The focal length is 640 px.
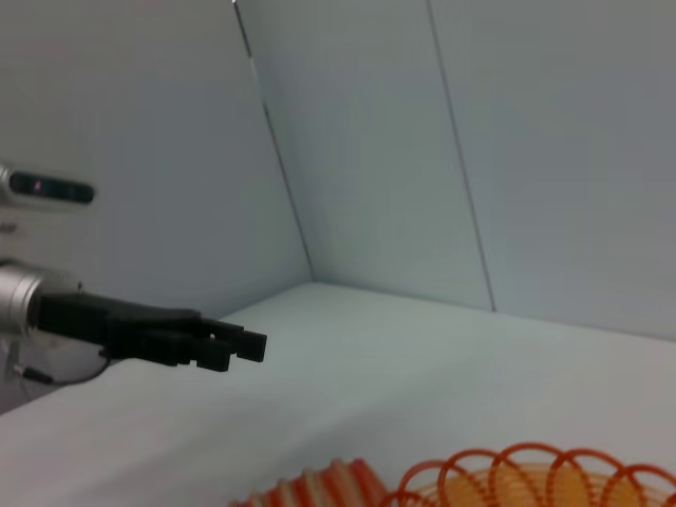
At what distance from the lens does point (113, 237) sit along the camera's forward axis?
888 mm

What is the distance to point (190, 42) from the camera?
934 millimetres

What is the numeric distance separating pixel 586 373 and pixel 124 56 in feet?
2.355

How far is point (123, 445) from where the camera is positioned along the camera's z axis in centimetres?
62.4

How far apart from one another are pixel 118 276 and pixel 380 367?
441mm

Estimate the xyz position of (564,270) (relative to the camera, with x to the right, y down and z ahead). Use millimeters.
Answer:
(207, 15, 607)

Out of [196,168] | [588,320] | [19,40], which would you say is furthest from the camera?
[196,168]

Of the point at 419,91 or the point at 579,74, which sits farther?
the point at 419,91

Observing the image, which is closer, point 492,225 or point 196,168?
point 492,225

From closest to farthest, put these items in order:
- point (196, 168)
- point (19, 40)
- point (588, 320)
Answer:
point (588, 320)
point (19, 40)
point (196, 168)

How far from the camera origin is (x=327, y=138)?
2.880ft

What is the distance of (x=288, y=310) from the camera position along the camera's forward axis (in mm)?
922

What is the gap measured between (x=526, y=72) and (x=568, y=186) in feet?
0.352

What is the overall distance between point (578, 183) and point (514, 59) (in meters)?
0.123

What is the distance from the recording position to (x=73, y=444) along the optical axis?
0.659 metres

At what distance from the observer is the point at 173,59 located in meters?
0.921

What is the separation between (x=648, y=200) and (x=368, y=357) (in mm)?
309

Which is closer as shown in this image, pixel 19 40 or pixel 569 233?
pixel 569 233

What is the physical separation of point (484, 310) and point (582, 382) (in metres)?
0.217

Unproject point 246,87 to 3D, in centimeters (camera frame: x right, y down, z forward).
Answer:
(-15.1, -25.7, 98.4)

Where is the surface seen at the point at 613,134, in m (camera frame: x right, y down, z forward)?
(0.215, -0.097, 0.518)

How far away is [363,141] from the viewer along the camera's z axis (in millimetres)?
808

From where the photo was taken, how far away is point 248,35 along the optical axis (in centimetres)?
96.4
